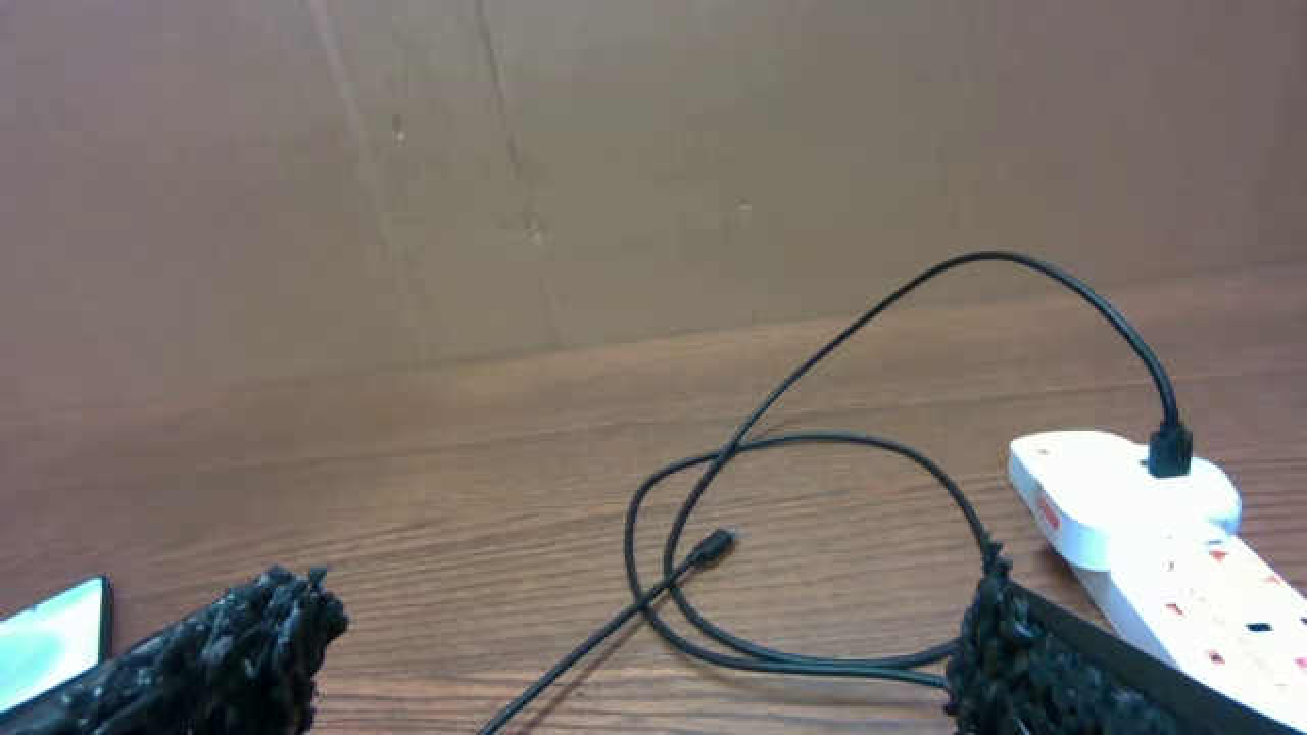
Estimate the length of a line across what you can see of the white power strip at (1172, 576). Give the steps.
Real size ≈ 6.3 cm
Endpoints: (1112, 622), (1236, 530)
Apparent size = √((1236 - 1112)² + (622 - 530)²) = 154 px
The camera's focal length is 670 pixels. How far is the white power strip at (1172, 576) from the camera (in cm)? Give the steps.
Distance = focal length × real size / apparent size = 670 × 6.3 / 154 = 27.4 cm
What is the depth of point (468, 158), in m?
0.588
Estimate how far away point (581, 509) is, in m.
0.418
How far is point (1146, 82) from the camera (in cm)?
50.6
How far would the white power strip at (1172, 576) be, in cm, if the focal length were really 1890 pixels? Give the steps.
Distance = focal length × real size / apparent size = 1890 × 6.3 / 154 = 77.3 cm
